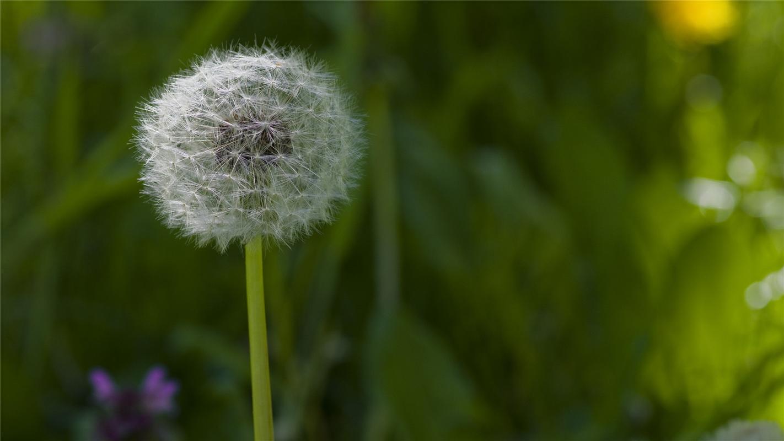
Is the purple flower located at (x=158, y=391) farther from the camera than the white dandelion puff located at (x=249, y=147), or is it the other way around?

purple flower

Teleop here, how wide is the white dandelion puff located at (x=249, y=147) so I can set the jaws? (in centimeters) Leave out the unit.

4.4

